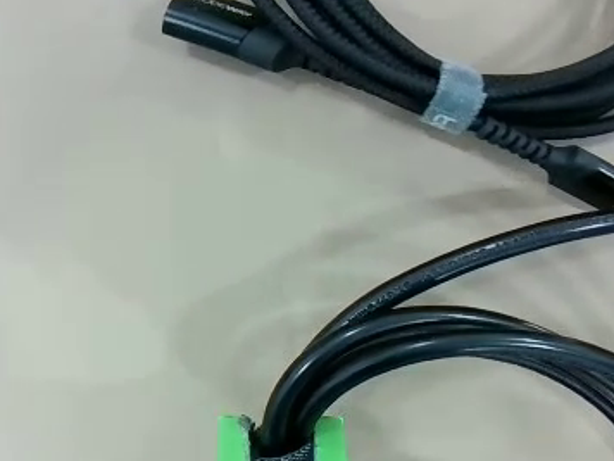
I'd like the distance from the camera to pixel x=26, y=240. The camera is 168 millimeters from pixel x=26, y=240.
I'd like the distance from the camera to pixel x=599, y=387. The camera is 166 millimeters from pixel x=599, y=387.
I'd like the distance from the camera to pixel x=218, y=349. The camera is 171 millimeters from pixel x=218, y=349.
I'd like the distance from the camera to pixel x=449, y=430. The camera is 174 millimeters from pixel x=449, y=430.
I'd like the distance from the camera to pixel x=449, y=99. The camera is 147 millimeters from pixel x=449, y=99.
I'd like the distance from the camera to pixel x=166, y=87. The camera is 164 millimeters from pixel x=166, y=87.
